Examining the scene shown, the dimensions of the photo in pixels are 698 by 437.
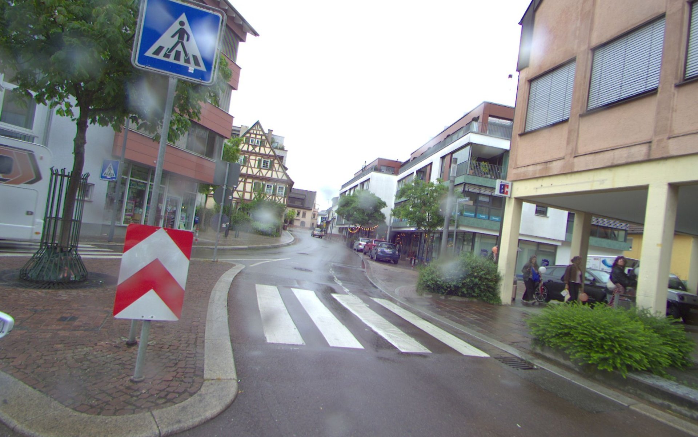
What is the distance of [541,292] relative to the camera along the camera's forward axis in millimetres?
12118

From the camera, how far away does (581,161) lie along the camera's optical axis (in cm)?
846

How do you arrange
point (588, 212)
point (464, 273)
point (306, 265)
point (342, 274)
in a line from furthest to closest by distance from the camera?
point (306, 265) > point (342, 274) > point (588, 212) > point (464, 273)

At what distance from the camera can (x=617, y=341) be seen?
200 inches

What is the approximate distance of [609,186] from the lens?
7775 mm

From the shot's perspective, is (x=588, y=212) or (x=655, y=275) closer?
(x=655, y=275)

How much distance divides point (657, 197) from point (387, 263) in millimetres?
19197

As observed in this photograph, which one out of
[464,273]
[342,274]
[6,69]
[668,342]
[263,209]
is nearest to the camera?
[668,342]

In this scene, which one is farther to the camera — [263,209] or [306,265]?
[263,209]

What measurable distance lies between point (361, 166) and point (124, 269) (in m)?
47.0

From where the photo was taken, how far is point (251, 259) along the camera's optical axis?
564 inches

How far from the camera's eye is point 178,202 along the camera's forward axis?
1998 centimetres

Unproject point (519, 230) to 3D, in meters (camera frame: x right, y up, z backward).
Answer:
(4.94, -0.05, -10.52)

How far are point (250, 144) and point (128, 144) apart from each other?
1182 inches

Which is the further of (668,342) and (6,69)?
(6,69)

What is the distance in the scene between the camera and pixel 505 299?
10.4 meters

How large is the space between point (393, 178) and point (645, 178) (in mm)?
39646

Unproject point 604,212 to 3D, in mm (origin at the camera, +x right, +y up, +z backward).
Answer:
(7720, 455, -10916)

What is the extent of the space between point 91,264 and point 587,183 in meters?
11.3

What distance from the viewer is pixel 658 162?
6.91 metres

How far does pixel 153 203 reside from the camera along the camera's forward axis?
21.5 metres

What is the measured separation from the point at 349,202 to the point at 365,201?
6.85 ft

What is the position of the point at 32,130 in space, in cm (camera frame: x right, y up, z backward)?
(-1190, 350, -1341)
